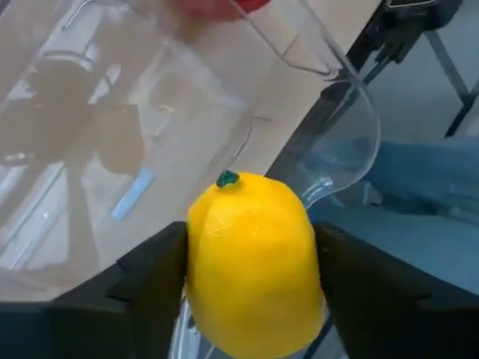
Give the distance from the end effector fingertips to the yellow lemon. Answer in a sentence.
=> The yellow lemon sits 23 mm from the gripper's fingertips.
